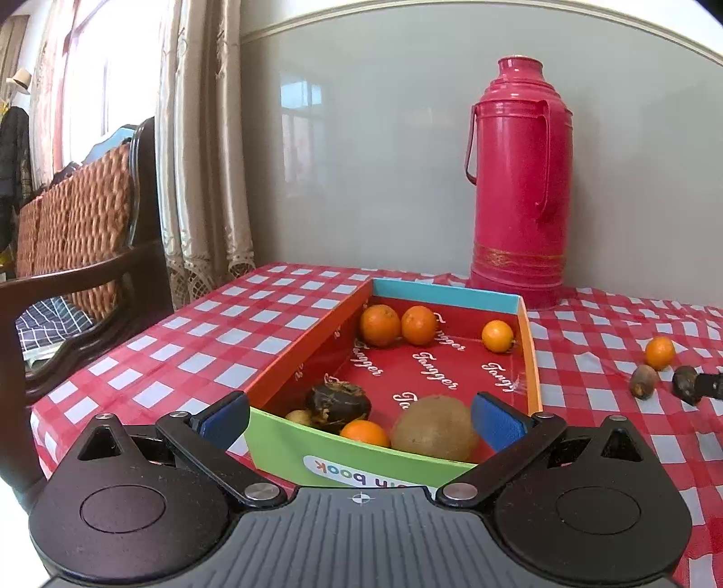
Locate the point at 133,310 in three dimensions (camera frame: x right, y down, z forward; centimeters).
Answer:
(-53.5, -0.5, 65.8)

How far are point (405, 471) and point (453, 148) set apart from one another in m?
0.536

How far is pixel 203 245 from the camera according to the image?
0.615m

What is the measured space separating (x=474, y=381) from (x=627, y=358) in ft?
0.677

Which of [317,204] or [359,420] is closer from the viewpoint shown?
[359,420]

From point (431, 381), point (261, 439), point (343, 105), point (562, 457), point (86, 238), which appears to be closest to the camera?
point (562, 457)

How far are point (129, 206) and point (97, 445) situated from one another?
31.54 inches

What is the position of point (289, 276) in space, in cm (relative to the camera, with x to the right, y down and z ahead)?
(-12.9, -6.5, 58.7)

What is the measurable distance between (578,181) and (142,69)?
1.365 meters

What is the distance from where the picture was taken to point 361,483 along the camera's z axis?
0.161 meters

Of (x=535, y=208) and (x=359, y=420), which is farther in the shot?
(x=535, y=208)

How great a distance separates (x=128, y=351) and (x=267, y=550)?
1.296 ft

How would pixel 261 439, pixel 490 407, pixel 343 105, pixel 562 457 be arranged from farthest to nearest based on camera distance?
1. pixel 343 105
2. pixel 261 439
3. pixel 490 407
4. pixel 562 457

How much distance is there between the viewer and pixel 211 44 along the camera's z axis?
0.484 metres

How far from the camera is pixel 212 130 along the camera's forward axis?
567 mm

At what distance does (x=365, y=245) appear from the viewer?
0.641 meters

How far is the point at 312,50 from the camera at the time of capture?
0.527 m

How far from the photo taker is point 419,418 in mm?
189

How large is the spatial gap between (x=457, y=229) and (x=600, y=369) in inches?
14.13

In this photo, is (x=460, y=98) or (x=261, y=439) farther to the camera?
(x=460, y=98)

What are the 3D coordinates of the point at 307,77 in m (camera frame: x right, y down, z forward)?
(-0.110, -0.473, 0.552)

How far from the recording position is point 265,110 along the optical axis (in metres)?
0.607

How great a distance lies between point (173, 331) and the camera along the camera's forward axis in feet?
1.266
